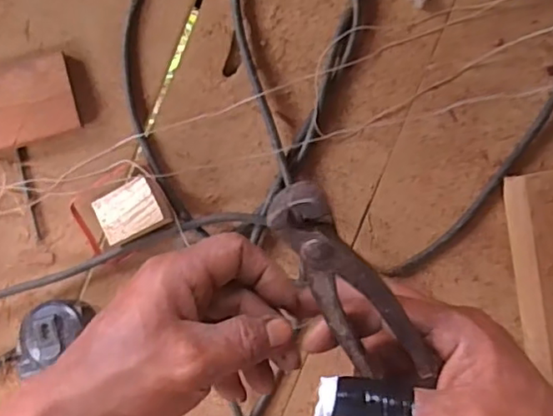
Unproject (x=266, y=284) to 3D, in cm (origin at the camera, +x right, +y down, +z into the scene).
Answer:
(-0.6, 4.2, 32.9)

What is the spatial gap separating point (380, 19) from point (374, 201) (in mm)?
147

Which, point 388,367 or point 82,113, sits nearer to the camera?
point 388,367

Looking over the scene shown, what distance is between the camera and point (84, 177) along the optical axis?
496 millimetres

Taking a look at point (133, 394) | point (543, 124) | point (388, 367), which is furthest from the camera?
point (543, 124)

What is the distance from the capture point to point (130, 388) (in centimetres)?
27.0

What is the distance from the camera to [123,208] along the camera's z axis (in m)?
0.462

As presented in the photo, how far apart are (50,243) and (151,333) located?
253 mm

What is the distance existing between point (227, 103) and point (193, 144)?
4.4 centimetres

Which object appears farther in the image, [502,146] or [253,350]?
[502,146]

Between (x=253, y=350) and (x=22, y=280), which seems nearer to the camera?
(x=253, y=350)

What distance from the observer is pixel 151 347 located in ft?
0.911

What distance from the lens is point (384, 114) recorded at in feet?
1.624

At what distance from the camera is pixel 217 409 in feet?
1.659

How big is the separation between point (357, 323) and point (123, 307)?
0.393 ft

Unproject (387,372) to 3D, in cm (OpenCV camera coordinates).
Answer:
(6.3, 9.4, 34.4)

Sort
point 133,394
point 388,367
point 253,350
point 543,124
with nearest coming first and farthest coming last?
point 133,394, point 253,350, point 388,367, point 543,124

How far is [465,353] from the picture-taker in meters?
0.298

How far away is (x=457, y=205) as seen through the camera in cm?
49.7

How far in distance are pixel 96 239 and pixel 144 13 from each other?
18.8cm

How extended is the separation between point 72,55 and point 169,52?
7.9 cm

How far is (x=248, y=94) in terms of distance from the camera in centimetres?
49.3

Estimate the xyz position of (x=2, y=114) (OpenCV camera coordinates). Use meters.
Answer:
(-0.221, -0.075, 0.476)
